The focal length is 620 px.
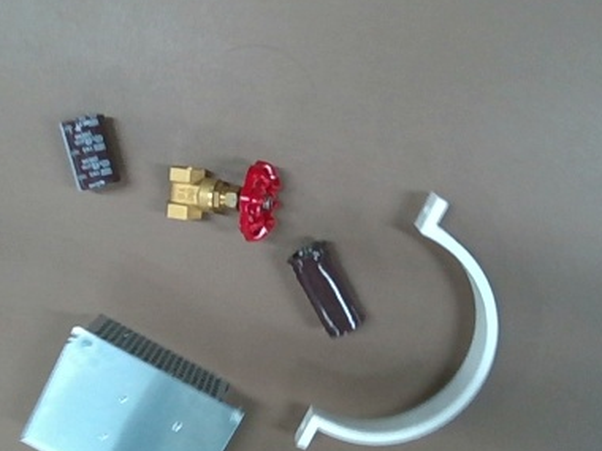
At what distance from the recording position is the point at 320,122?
16.49 inches

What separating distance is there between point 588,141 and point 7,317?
424 mm

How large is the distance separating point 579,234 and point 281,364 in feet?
0.74

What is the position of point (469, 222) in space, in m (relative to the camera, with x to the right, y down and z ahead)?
(0.114, -0.002, 0.431)

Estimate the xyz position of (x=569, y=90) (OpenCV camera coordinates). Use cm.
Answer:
(17.3, -8.7, 42.0)

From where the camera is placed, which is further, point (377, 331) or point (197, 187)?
point (377, 331)

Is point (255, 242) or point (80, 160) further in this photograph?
point (255, 242)

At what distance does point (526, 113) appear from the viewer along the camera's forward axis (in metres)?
0.42

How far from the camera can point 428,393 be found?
0.45 meters

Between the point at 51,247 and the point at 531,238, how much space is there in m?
0.34

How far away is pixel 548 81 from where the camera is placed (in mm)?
419

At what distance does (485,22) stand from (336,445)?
31.1 cm

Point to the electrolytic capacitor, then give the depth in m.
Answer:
(323,288), 0.413 m

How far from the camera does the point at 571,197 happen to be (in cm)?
43.1

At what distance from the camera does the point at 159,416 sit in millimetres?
408

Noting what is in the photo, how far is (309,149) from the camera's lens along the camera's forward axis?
42.1cm

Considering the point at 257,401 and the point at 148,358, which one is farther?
the point at 257,401

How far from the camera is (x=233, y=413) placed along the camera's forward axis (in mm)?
409
